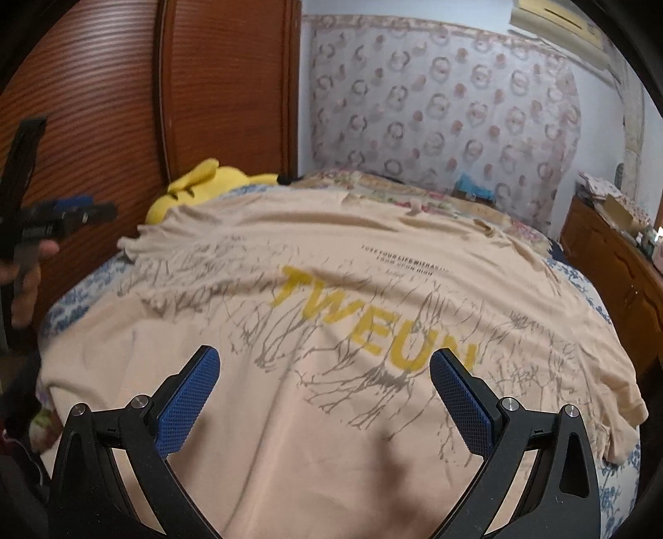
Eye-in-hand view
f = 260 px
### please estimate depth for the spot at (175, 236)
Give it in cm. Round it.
Approximately 29 centimeters.

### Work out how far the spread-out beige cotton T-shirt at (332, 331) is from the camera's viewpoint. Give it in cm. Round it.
Its depth is about 19 centimeters.

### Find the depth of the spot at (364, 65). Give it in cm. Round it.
Looks like 154 centimeters.

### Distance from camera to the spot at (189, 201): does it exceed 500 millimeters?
yes

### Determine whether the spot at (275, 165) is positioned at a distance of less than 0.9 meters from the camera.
no

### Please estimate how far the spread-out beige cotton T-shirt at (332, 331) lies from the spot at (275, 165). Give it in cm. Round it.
Somewhere around 126 centimeters.

